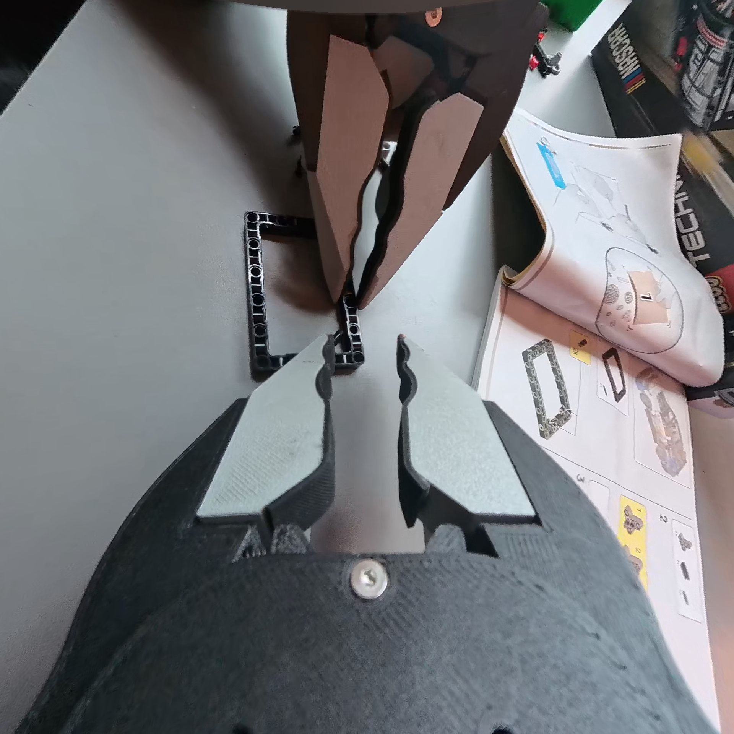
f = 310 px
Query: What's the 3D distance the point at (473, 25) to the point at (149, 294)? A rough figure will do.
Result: 167 mm
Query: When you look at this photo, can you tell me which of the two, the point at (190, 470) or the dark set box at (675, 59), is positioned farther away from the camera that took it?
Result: The dark set box at (675, 59)
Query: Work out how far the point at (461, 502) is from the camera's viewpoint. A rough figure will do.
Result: 65 mm
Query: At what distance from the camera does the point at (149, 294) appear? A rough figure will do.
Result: 144 mm
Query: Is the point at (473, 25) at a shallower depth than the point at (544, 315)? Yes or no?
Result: Yes
